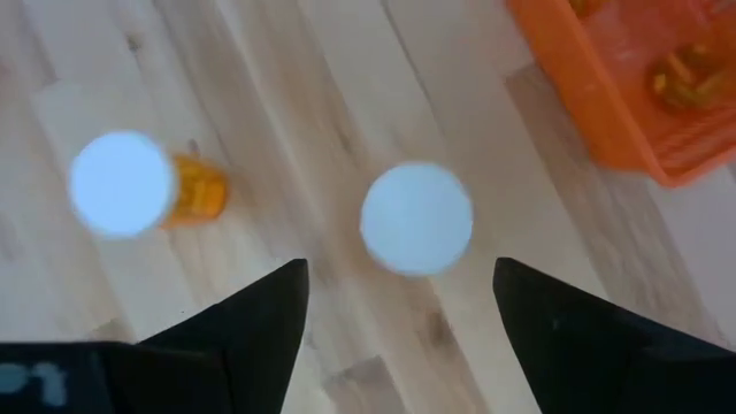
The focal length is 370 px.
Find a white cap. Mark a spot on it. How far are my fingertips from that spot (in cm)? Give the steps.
Where the fingertips would meet: at (405, 275), depth ≈ 11.0 cm
White cap: at (123, 182), depth ≈ 15.7 cm
Forward = object depth − fingertip depth = 15.7 − 11.0 = 4.7 cm
Right of the fingertips ≈ -11.5 cm
Down from the fingertips ≈ -3.1 cm
Total distance = √(forward² + right² + down²) = √(4.7² + (-11.5)² + (-3.1)²) = 12.8 cm
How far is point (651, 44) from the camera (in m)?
0.208
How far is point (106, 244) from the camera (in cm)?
22.5
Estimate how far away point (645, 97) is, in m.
0.207
